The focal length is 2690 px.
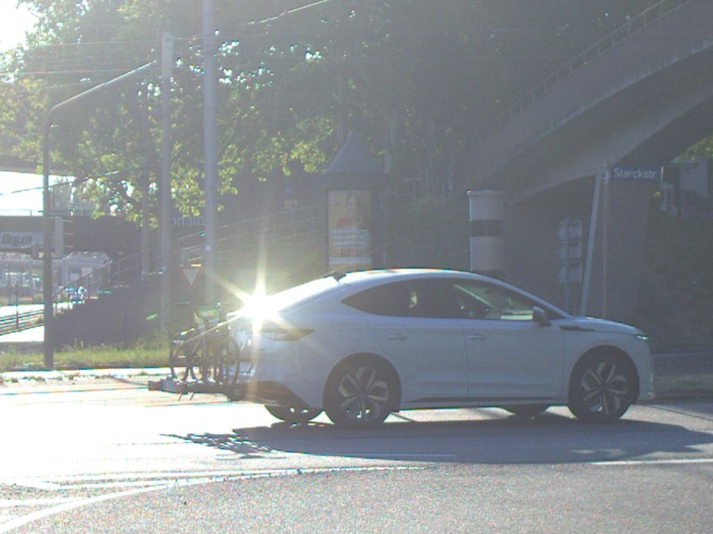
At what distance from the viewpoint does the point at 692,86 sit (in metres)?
63.8

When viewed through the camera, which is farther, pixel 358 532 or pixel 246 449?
pixel 246 449

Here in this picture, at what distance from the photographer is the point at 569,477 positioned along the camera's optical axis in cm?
2110

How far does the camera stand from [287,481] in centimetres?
2036

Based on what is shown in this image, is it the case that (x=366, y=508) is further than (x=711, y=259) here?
No

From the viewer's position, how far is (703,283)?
245 feet

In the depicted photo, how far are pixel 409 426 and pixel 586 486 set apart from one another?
7.59m

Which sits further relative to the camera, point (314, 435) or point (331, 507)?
point (314, 435)

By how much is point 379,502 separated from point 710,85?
45.0 m

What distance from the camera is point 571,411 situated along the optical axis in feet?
91.5

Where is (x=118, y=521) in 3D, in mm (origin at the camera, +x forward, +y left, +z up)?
(17153, 1524, -1621)

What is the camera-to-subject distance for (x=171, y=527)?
1678 cm

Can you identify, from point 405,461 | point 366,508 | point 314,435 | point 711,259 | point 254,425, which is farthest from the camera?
point 711,259

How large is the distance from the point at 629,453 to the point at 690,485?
363 centimetres

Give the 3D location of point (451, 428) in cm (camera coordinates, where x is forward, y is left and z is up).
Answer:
(2727, -96, -162)

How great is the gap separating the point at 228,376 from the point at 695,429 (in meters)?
4.74

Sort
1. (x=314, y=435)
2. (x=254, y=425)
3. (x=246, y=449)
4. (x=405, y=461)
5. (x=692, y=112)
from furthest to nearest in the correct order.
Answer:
(x=692, y=112) → (x=254, y=425) → (x=314, y=435) → (x=246, y=449) → (x=405, y=461)

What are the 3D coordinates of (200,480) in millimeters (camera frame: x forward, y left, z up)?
(20480, 1184, -1624)

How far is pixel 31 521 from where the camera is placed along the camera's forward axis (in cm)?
1721

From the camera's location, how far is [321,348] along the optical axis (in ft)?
87.8

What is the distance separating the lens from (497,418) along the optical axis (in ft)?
94.7

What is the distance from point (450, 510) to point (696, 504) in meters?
1.82

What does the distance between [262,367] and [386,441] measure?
6.43 feet
